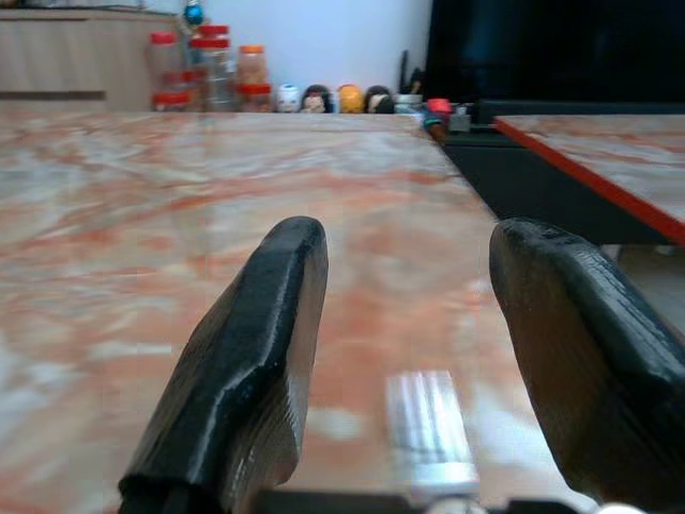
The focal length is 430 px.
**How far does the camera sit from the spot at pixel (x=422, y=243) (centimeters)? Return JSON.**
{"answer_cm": 30.7}

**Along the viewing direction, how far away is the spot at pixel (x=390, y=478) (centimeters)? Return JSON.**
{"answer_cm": 14.9}

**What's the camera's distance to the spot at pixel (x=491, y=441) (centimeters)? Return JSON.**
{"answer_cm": 16.0}

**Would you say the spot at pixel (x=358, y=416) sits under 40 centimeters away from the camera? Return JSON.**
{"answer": true}

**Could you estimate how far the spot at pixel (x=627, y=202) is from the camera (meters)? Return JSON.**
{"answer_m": 0.401}

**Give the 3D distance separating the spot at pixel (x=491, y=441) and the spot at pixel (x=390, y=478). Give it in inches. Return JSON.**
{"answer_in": 1.6}

